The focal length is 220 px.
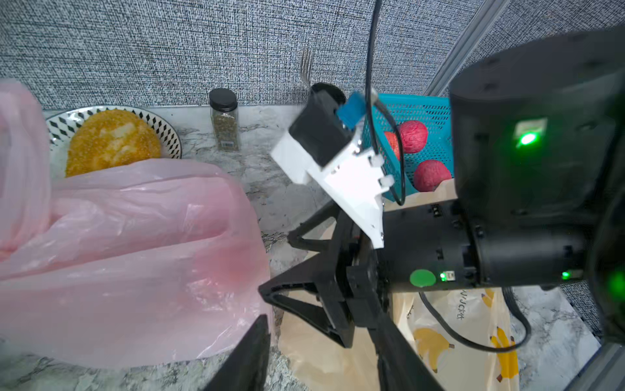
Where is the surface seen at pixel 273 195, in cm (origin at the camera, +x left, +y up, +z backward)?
(8.5, 0.7, -40.6)

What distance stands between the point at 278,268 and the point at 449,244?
0.884 ft

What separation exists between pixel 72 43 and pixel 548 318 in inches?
38.69

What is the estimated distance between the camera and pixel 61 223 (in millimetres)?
172

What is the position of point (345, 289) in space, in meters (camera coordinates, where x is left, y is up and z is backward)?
(-0.015, -0.050, -0.129)

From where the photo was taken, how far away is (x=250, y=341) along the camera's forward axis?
0.07 m

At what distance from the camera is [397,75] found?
646mm

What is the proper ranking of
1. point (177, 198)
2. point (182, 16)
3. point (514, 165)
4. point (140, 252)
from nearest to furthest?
point (514, 165)
point (140, 252)
point (177, 198)
point (182, 16)

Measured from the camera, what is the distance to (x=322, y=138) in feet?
0.39

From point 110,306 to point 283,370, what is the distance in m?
0.21

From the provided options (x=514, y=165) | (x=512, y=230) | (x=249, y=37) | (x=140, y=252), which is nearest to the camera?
(x=514, y=165)

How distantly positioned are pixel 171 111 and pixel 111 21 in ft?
0.47

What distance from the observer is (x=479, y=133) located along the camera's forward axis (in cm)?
8.3

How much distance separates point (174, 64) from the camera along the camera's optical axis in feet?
1.42

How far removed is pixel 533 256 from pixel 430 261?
48 mm

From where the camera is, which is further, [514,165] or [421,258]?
[421,258]

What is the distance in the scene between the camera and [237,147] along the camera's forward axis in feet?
1.38

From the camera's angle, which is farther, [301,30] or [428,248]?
[301,30]

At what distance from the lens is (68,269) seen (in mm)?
160

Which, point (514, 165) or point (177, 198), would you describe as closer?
point (514, 165)

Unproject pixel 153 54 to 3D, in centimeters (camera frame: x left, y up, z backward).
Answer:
(31.3, 25.6, -41.2)

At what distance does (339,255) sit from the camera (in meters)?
0.13

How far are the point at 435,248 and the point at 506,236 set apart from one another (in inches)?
1.35
